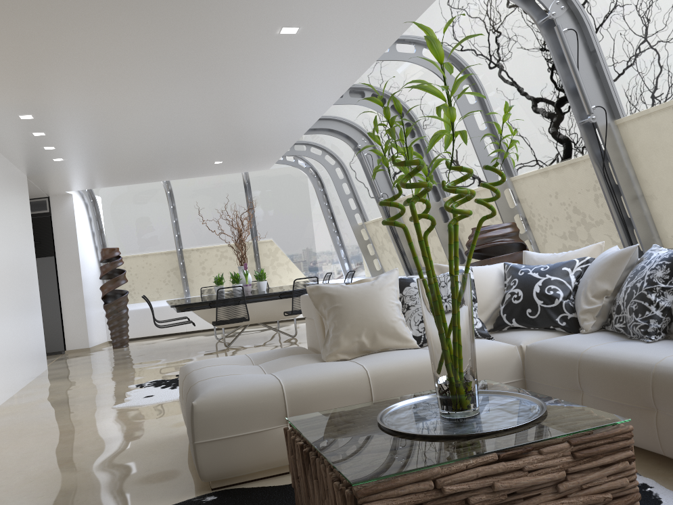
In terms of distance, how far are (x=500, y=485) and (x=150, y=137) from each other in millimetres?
6782

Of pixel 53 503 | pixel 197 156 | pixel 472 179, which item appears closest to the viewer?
pixel 53 503

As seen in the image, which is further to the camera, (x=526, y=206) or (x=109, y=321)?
(x=109, y=321)

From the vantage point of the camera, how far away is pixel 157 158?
887cm

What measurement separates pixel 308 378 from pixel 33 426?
308 centimetres

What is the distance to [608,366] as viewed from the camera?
277 centimetres

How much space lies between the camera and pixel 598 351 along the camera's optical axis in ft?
9.51

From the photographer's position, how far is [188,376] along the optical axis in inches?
145

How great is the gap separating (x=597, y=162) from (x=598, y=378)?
2633mm

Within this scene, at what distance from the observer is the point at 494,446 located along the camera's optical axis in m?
1.82

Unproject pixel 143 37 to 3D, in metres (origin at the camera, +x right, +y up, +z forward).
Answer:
(-1.46, 1.62, 4.53)

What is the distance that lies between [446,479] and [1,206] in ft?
23.2

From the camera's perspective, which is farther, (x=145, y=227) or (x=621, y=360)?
(x=145, y=227)

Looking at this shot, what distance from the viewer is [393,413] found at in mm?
2344

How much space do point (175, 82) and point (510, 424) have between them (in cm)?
470

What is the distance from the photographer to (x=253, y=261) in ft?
41.0

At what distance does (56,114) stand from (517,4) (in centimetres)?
455

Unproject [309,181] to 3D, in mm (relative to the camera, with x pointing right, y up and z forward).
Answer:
(-552, 1439, 12223)

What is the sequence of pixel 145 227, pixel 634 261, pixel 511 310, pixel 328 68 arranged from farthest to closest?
pixel 145 227
pixel 328 68
pixel 511 310
pixel 634 261

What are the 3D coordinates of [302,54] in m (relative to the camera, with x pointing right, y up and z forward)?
(-0.30, 1.74, 5.28)

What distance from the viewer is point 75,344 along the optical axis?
10997mm

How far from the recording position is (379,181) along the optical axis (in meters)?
9.22

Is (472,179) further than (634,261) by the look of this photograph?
Yes
